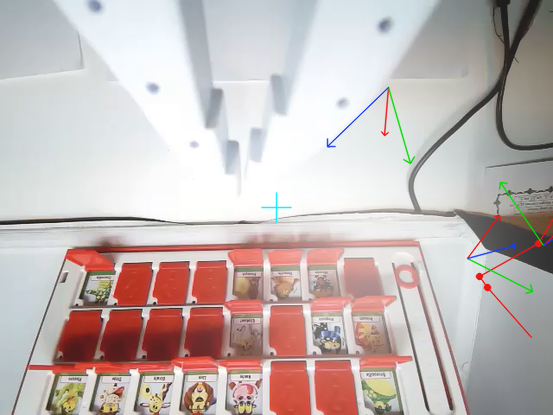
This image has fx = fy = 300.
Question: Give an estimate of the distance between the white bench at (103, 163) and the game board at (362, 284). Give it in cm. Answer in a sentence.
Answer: The segment joining the white bench at (103, 163) and the game board at (362, 284) has a length of 25 centimeters.

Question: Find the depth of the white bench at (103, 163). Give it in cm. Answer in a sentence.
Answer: The range from the camera to the white bench at (103, 163) is 26 centimeters.

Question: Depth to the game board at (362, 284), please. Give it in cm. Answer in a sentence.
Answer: The game board at (362, 284) appears at a camera distance of 25 centimeters.

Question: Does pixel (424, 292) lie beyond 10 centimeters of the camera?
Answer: yes

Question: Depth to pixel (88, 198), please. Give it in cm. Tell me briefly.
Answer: The range from the camera to pixel (88, 198) is 27 centimeters.

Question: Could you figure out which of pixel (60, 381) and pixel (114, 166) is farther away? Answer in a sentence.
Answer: In terms of distance to the camera, between pixel (60, 381) and pixel (114, 166) the larger belongs to pixel (114, 166).

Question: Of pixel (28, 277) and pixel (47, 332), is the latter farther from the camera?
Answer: no

